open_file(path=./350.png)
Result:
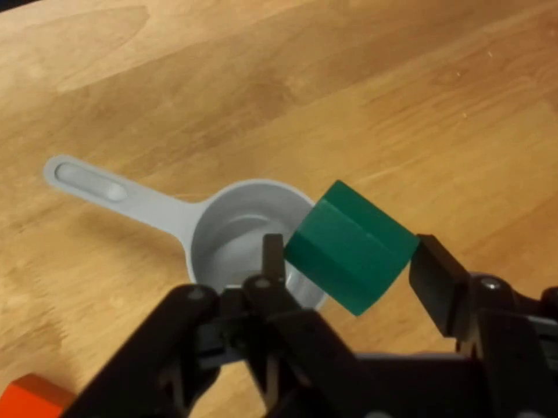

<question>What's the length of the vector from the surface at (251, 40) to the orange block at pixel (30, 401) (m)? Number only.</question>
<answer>0.280</answer>
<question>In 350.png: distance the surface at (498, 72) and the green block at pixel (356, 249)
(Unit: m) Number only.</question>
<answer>0.301</answer>
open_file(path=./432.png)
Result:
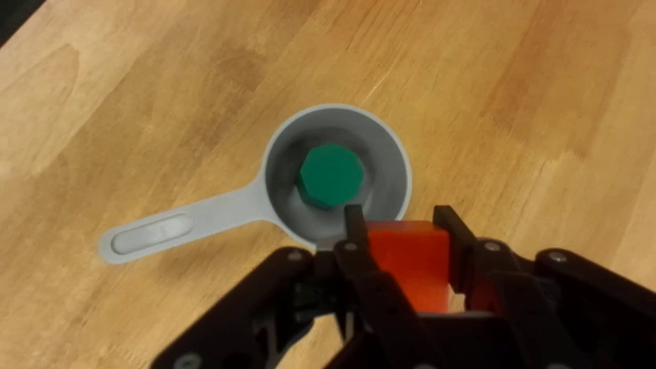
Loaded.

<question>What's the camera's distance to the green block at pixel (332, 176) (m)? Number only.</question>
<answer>0.227</answer>
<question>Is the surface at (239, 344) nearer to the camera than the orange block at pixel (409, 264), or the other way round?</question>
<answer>surface at (239, 344)</answer>
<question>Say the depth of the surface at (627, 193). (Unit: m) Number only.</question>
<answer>0.315</answer>
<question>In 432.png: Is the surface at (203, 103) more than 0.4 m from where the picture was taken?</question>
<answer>No.</answer>
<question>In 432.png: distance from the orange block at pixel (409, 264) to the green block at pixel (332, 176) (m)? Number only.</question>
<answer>0.092</answer>
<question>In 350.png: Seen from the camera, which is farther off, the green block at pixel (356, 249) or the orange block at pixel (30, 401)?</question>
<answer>orange block</answer>
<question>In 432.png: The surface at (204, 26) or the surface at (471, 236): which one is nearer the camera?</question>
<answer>surface at (471, 236)</answer>
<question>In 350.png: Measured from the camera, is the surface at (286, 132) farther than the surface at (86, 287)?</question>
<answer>Yes.</answer>
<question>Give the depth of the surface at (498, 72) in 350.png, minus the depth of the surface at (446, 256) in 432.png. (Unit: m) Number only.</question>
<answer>0.227</answer>
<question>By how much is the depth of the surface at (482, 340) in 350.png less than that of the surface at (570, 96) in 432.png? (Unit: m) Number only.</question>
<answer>0.228</answer>
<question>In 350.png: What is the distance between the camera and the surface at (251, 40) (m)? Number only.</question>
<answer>0.329</answer>
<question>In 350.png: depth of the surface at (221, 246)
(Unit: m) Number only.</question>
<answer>0.288</answer>
